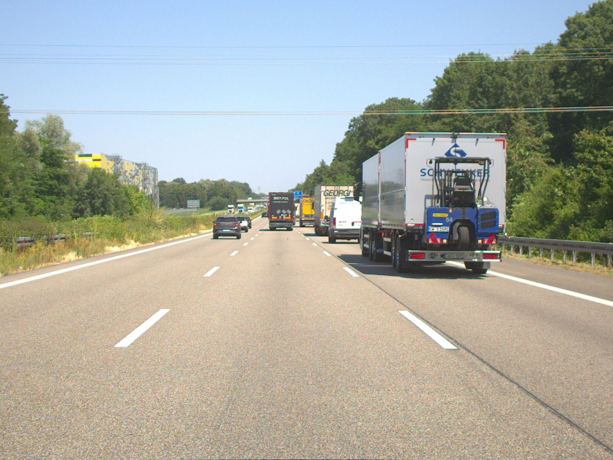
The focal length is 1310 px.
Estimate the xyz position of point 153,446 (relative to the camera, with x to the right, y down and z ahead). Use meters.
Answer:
(-1.00, 1.41, 8.58)

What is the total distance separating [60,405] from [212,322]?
8015 millimetres

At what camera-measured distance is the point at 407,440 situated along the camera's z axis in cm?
901

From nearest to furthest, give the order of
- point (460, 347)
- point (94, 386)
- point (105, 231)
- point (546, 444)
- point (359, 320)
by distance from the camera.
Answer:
point (546, 444) < point (94, 386) < point (460, 347) < point (359, 320) < point (105, 231)

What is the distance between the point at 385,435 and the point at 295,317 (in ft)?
33.6

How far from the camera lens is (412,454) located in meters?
8.39

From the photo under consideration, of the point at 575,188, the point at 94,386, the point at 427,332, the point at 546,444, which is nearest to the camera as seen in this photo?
the point at 546,444

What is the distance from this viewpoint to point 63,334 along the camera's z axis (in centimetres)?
1662

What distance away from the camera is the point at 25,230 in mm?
40321

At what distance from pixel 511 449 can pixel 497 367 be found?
4.65 meters

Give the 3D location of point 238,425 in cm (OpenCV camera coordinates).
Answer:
(-49, 140, 946)

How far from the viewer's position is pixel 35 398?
35.5 ft

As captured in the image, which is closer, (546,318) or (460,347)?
(460,347)

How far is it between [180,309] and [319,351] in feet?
21.5

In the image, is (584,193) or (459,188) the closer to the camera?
(459,188)

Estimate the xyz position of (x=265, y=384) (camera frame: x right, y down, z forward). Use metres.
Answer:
(-0.37, 1.37, 11.76)

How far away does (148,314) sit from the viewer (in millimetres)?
19856

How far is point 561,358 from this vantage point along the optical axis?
46.4ft

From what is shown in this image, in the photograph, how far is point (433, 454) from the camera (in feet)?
27.5

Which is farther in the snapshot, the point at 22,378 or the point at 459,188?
the point at 459,188

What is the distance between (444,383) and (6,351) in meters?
5.15

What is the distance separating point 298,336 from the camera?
53.5ft

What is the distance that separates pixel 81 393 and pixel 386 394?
8.50 ft
